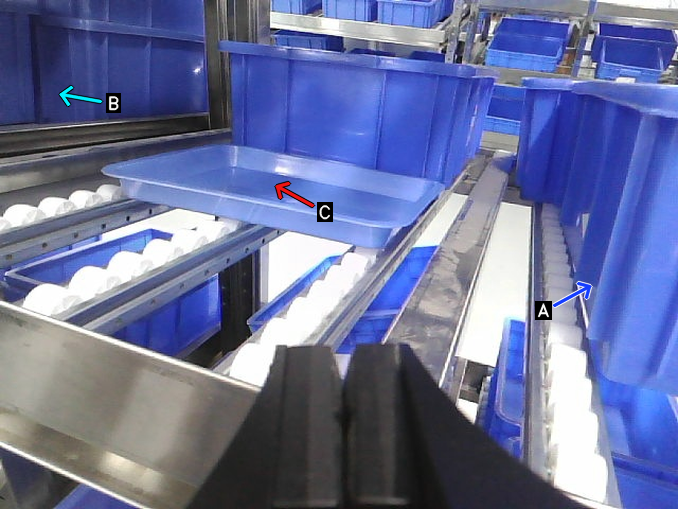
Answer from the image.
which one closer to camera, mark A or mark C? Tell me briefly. The closer one is mark A.
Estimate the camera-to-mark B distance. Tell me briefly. Close to 80.5 centimetres.
